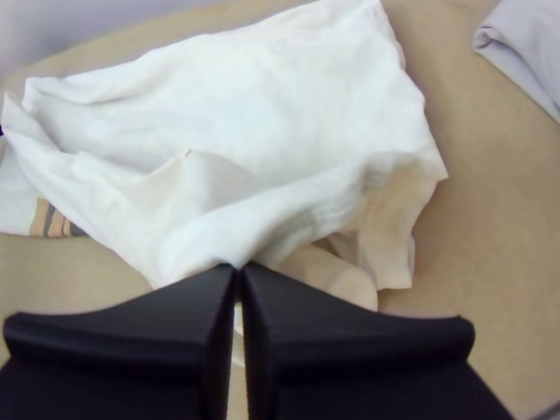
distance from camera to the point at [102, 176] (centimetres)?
about 27.6 cm
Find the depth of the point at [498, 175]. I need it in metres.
about 0.228 m
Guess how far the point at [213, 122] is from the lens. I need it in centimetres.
about 30.4 cm
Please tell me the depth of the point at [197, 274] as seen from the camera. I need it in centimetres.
about 8.7 cm
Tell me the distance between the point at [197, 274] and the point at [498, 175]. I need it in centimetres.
about 24.9 cm
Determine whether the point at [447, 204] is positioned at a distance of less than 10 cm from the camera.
nope
